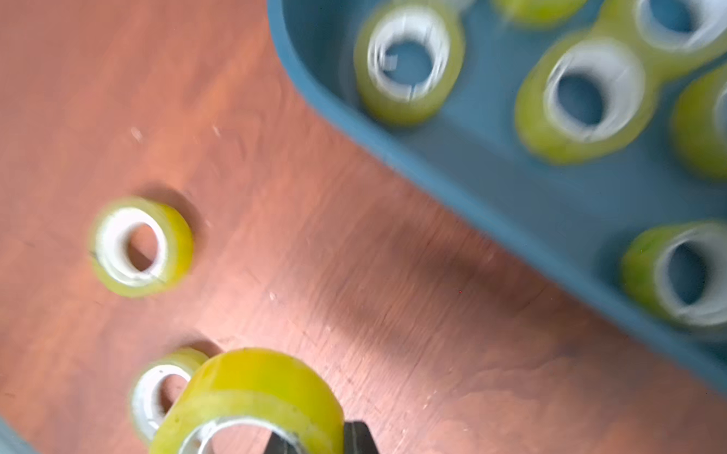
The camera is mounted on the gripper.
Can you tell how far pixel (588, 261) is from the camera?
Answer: Pixel (588, 261) has a depth from the camera of 0.176m.
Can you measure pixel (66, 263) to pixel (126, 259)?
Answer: Between pixel (66, 263) and pixel (126, 259), the distance is 0.038m.
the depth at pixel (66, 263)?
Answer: The estimated depth of pixel (66, 263) from the camera is 0.183m.
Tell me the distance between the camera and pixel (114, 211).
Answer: The image puts pixel (114, 211) at a depth of 0.168m.
